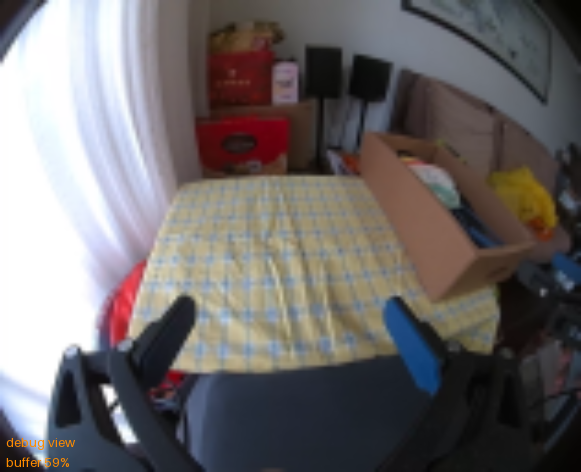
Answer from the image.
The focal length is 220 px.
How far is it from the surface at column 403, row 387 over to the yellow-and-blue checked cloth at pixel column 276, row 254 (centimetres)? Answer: 25.5
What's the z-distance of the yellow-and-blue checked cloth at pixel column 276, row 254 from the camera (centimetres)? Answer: 33.4
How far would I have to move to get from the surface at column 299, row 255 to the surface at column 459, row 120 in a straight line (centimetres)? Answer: 107.3
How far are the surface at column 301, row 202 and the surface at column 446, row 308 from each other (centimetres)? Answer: 31.9
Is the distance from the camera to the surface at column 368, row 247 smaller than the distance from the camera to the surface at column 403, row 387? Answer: no
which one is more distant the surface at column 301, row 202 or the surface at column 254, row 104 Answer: surface at column 254, row 104
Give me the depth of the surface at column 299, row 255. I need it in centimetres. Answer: 33.0
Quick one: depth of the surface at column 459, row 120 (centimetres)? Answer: 74.3
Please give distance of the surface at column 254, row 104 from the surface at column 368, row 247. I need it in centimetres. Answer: 62.6
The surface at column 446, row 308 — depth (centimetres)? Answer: 26.3
